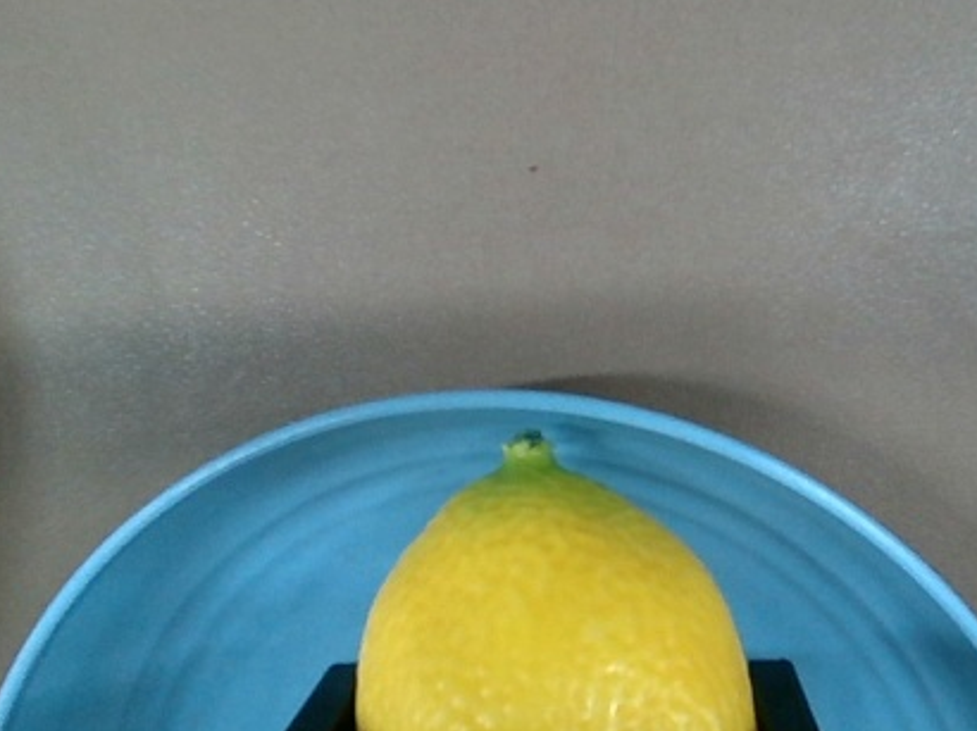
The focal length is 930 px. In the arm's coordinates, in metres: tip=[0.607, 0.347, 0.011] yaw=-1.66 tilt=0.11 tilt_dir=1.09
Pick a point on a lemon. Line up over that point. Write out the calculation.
Lemon: pixel (554, 703)
Going straight down, the gripper lands at: (562, 693)
Offset right in the image ≈ 0.007 m
Offset up in the image ≈ 0.019 m
Image right, in the arm's axes = (cos(yaw), sin(yaw)) = (cos(-1.66), sin(-1.66)) = (-0.089, -0.996)
Image up, in the arm's axes = (-sin(yaw), cos(yaw)) = (0.996, -0.089)
Move = offset right × image right + offset up × image up = 0.007 × (-0.089, -0.996) + 0.019 × (0.996, -0.089) = (0.018, -0.009) m
Goal = tip + move = (0.607, 0.347) + (0.018, -0.009) = (0.625, 0.338) m
Length of the move = √(0.018² + (-0.009)²) = 0.02012 m
Lined up to begin with (within 0.02 m)? 0.02012 ≥ 0.02, so no
